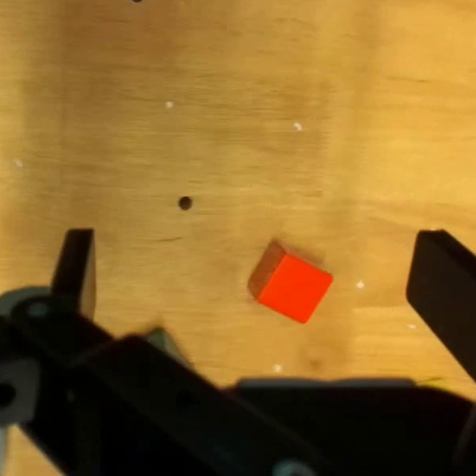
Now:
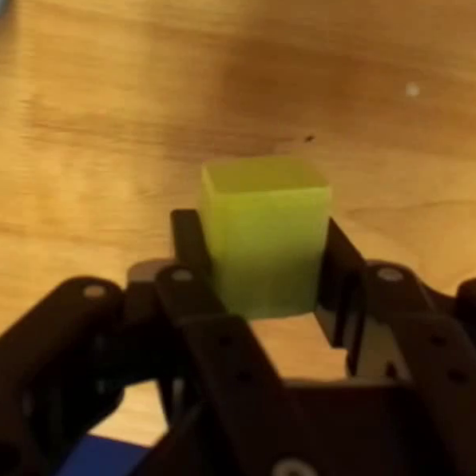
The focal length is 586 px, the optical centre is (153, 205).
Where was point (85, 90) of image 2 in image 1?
out of view
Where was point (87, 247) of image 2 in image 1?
out of view
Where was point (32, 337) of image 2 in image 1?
on the gripper
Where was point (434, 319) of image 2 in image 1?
on the gripper
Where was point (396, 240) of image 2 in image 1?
out of view
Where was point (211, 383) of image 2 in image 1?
on the gripper
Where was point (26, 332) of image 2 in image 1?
on the gripper
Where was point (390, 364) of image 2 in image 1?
on the gripper
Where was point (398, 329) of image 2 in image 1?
on the gripper
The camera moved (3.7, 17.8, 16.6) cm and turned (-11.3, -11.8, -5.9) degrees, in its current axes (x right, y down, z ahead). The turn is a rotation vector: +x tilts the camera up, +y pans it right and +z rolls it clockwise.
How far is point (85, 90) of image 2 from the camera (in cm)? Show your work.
Match in image 1: out of view, so can't triangulate
Depth: about 28.8 cm
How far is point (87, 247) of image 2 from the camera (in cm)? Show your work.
Match in image 1: out of view, so can't triangulate
Depth: about 32.4 cm
